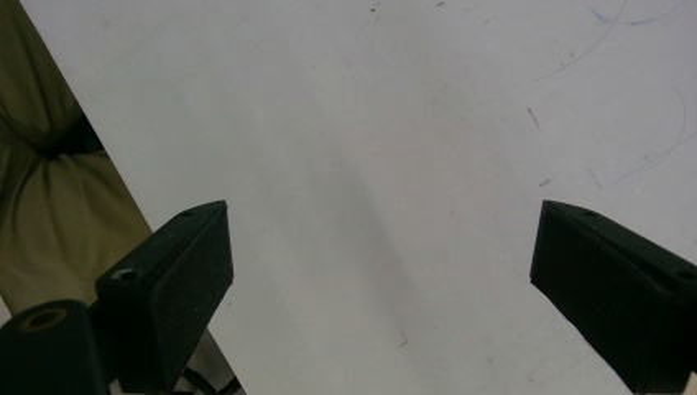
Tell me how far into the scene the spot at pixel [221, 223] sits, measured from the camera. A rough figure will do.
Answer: Estimated at 9 centimeters.
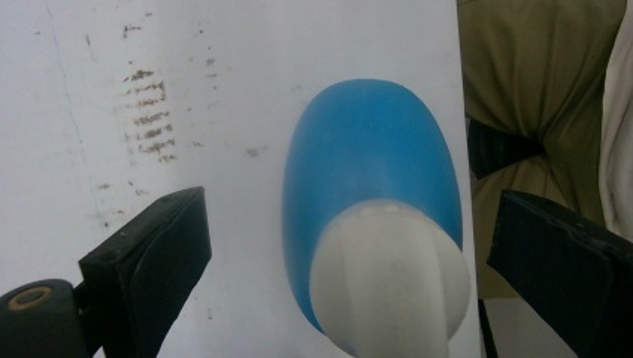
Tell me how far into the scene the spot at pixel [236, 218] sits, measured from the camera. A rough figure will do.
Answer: Estimated at 26 centimeters.
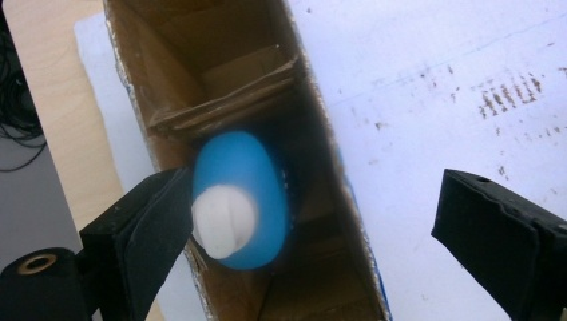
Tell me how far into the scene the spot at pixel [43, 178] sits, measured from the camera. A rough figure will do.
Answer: Estimated at 108 centimeters.
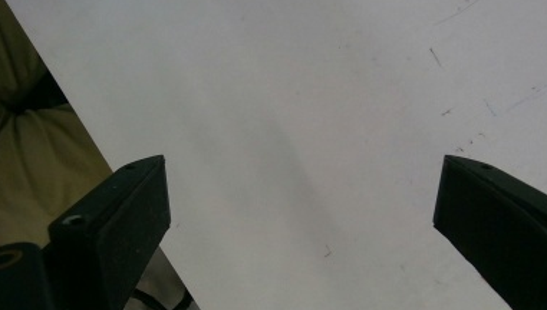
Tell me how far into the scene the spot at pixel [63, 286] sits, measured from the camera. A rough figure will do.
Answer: Estimated at 6 centimeters.
